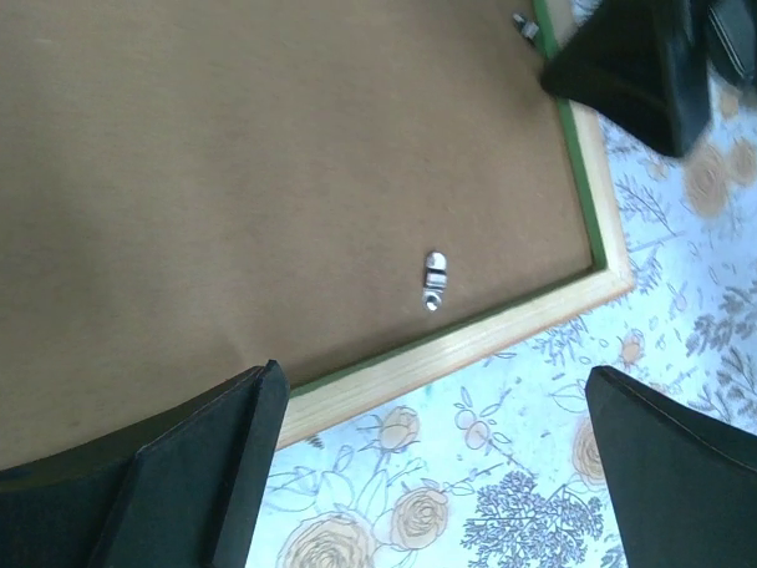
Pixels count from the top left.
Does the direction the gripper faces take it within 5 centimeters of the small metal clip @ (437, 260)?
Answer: yes
